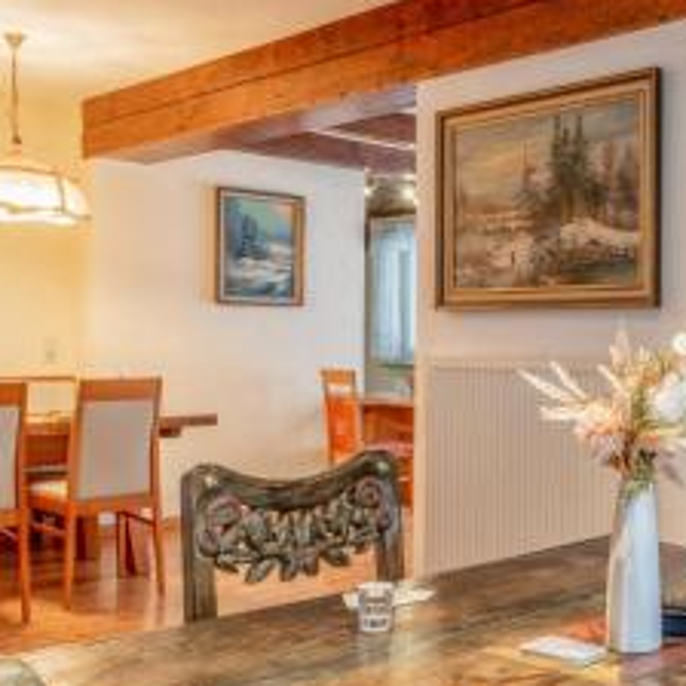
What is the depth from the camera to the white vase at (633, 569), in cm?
148.6
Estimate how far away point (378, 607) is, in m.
1.560
